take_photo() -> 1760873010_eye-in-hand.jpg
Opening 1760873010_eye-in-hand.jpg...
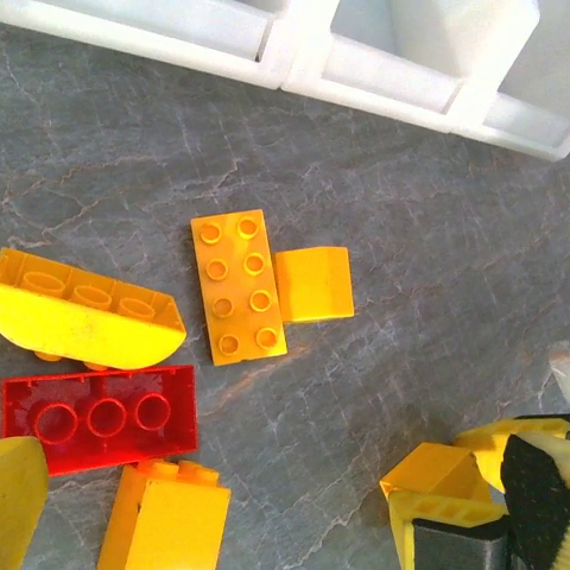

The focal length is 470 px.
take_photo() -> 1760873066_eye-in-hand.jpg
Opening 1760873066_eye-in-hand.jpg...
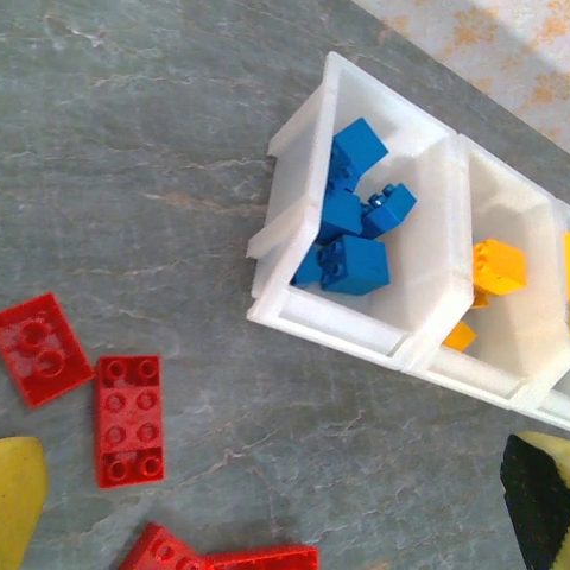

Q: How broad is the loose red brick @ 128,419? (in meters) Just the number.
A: 0.033
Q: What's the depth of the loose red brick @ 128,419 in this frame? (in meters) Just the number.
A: 0.233
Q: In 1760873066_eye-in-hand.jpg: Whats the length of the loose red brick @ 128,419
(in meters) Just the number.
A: 0.063
